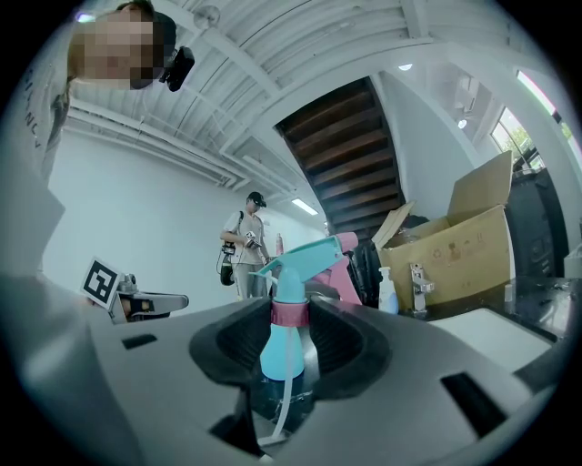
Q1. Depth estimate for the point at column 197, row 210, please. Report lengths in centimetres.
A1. About 178.5 cm

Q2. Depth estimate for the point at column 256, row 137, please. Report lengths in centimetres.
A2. About 151.7 cm

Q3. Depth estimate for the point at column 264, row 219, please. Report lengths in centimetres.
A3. About 285.1 cm

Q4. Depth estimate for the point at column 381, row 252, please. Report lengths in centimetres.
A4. About 49.1 cm

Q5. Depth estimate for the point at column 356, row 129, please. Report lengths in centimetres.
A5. About 134.6 cm

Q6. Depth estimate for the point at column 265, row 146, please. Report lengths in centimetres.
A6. About 166.1 cm

